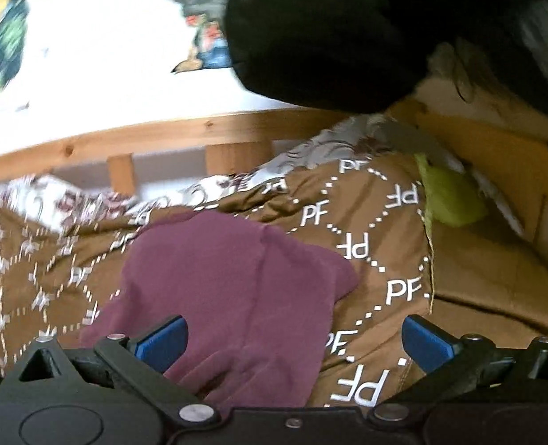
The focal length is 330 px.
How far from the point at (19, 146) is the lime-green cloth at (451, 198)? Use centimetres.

It's about 82.0 centimeters.

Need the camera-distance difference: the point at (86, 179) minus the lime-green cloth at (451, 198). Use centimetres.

About 26.1 centimeters.

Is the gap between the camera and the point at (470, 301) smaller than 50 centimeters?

yes

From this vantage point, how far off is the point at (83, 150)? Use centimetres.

Approximately 53.5 centimeters.

